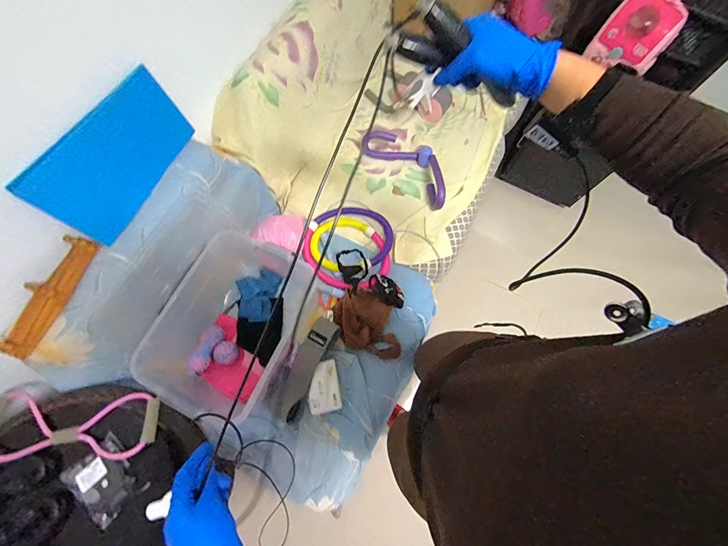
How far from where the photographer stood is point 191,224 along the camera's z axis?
36.62 inches

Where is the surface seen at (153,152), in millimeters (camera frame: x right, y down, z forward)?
(-545, -312, 845)

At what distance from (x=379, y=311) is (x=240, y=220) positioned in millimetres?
547

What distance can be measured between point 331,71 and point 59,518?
1433 millimetres

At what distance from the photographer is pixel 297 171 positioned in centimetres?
121.7

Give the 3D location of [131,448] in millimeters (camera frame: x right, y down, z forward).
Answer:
(-516, 388, 723)

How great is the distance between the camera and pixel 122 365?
874 mm

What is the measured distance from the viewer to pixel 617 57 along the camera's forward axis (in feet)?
3.585

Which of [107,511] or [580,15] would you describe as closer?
[107,511]

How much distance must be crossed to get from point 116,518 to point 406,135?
1.430m

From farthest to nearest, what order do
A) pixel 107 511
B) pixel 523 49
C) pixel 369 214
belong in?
pixel 369 214 > pixel 107 511 > pixel 523 49

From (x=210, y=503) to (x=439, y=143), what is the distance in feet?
4.176

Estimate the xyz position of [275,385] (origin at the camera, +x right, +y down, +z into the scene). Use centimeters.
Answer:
(-25.7, 32.5, 94.1)

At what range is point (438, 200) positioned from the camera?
3.835ft

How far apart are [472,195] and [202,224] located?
36.43 inches

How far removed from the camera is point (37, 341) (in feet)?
2.371

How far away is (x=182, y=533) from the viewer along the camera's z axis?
0.367 m

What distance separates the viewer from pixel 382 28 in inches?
52.43

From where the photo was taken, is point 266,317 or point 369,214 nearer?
point 266,317

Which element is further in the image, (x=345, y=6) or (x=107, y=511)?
(x=345, y=6)

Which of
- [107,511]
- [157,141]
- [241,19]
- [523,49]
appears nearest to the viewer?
[523,49]

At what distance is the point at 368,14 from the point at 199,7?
2.245 feet

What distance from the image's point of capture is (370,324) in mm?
1028
